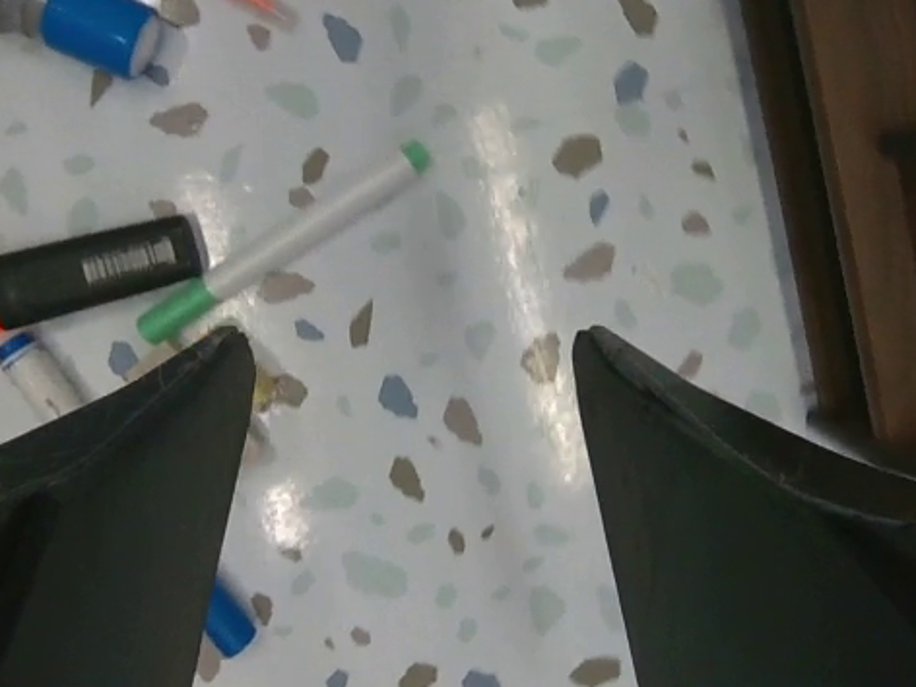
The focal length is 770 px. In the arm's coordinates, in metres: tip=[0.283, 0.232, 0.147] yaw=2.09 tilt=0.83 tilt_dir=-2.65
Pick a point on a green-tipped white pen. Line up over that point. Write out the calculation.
Green-tipped white pen: pixel (330, 216)
Going straight down, the gripper lands at: (402, 283)
Error right in the picture ≈ -0.026 m
Error up in the picture ≈ 0.025 m
Picture right, in the arm's axes = (cos(yaw), sin(yaw)) = (cos(2.09), sin(2.09)) = (-0.496, 0.868)
Picture up, in the arm's axes = (-sin(yaw), cos(yaw)) = (-0.868, -0.496)
Move = error right * picture right + error up * picture up = -0.026 * (-0.496, 0.868) + 0.025 * (-0.868, -0.496) = (-0.009, -0.035) m
Goal = tip + move = (0.283, 0.232) + (-0.009, -0.035) = (0.274, 0.197) m
Length of the move = sqrt((-0.009)^2 + (-0.035)^2) = 0.036 m
Lined up before moving (within 0.02 m)? 0.036 >= 0.02, so no
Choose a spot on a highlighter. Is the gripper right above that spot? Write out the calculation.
Highlighter: pixel (37, 284)
Going straight down, the gripper lands at: (402, 283)
Error right in the picture ≈ -0.129 m
Error up in the picture ≈ 0.001 m
Picture right, in the arm's axes = (cos(yaw), sin(yaw)) = (cos(2.09), sin(2.09)) = (-0.496, 0.868)
Picture up, in the arm's axes = (-sin(yaw), cos(yaw)) = (-0.868, -0.496)
Move = error right * picture right + error up * picture up = -0.129 * (-0.496, 0.868) + 0.001 * (-0.868, -0.496) = (0.063, -0.112) m
Goal = tip + move = (0.283, 0.232) + (0.063, -0.112) = (0.346, 0.120) m
Length of the move = sqrt(0.063^2 + (-0.112)^2) = 0.129 m
Lined up (within 0.02 m)? 0.129 >= 0.02, so no
